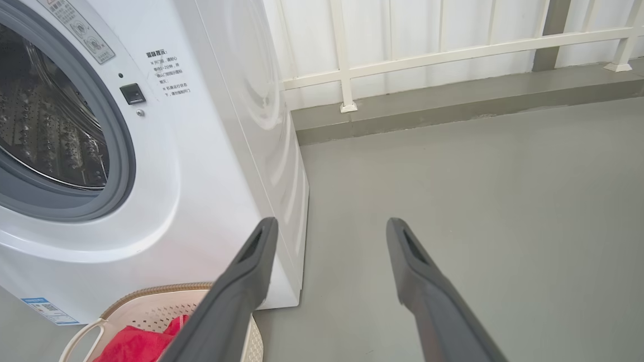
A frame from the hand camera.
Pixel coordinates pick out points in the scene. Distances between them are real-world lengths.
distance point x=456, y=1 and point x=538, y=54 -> About 46.4 centimetres
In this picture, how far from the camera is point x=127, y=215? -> About 41.0 centimetres
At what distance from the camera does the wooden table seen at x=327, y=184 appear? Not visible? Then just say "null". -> null
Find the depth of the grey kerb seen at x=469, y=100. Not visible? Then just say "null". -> About 100.4 centimetres
